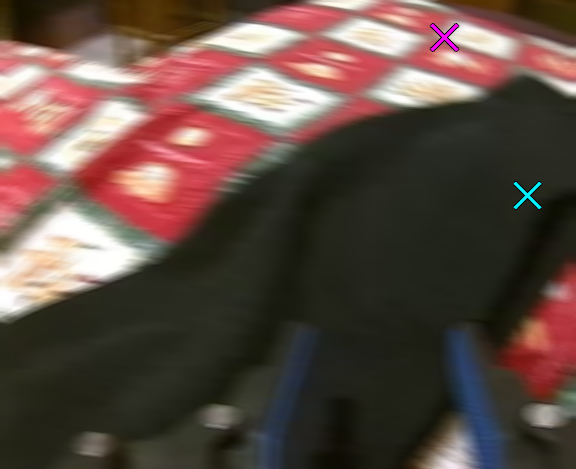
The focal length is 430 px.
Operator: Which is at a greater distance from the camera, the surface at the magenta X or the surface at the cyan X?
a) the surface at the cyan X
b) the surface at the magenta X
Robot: b
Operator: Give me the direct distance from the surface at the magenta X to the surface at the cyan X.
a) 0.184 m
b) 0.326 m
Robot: b
